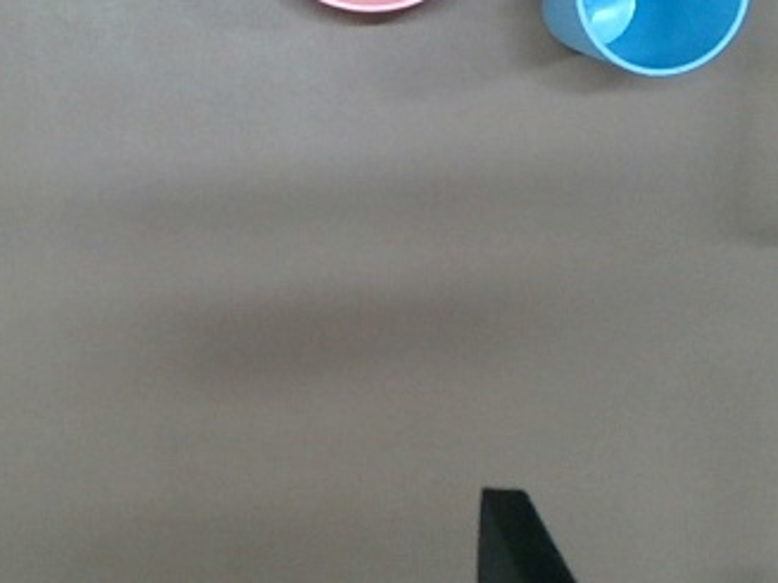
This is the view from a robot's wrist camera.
<question>In the wrist camera's image, what's the vertical gap between the blue cup at pixel [648, 1] and the gripper's pointing direction, in cm? Digits only. Positive means down.</question>
<answer>-11.5</answer>
<question>How far must the end effector move forward until its tips are level with the blue cup at pixel [648, 1], in cm? Digits only.</question>
<answer>36.9</answer>
<question>Compared with the jaws, is the blue cup at pixel [648, 1] on the left or the right?</question>
<answer>right</answer>
